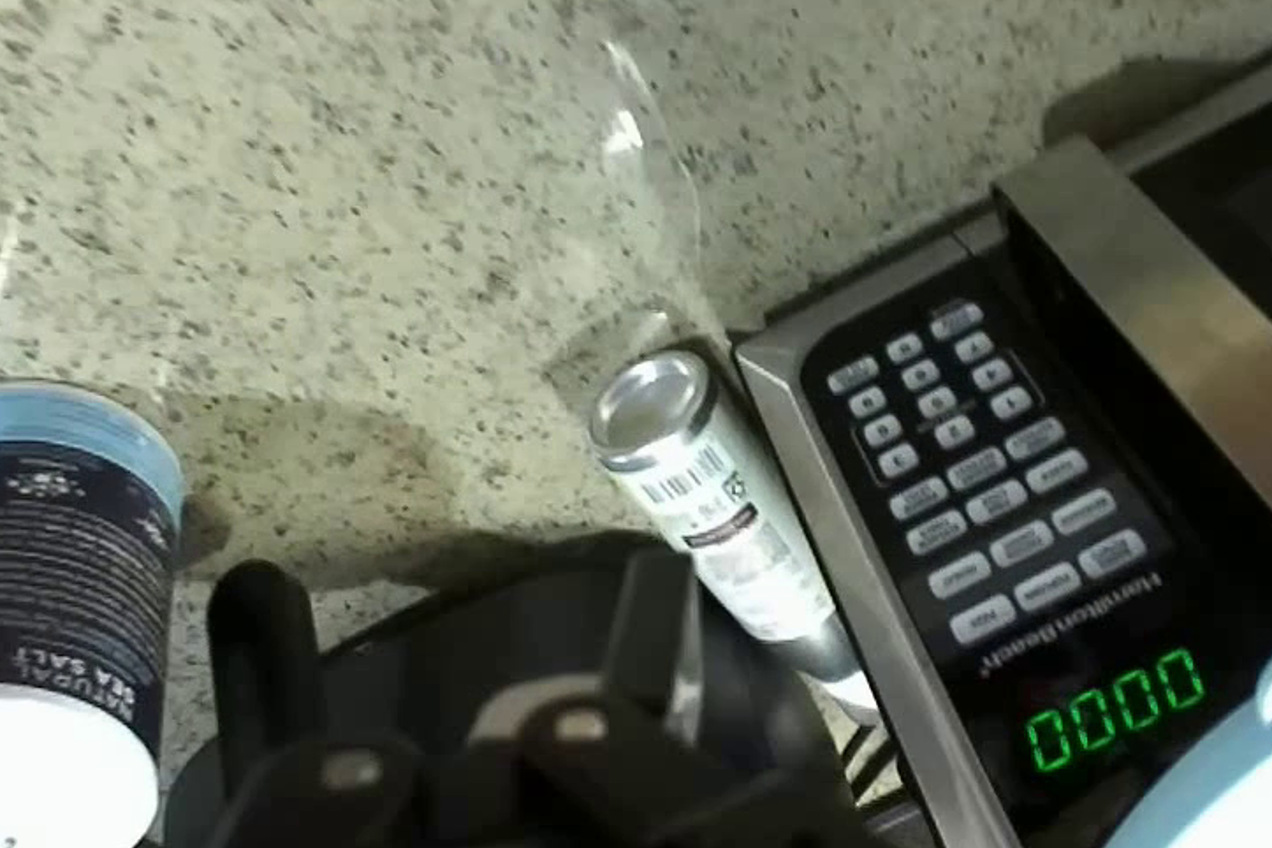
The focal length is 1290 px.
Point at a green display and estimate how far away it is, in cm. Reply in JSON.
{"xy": [1130, 704], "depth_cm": 30.6}
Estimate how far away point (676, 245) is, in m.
0.46
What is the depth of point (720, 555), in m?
0.48
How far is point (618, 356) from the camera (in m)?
0.48
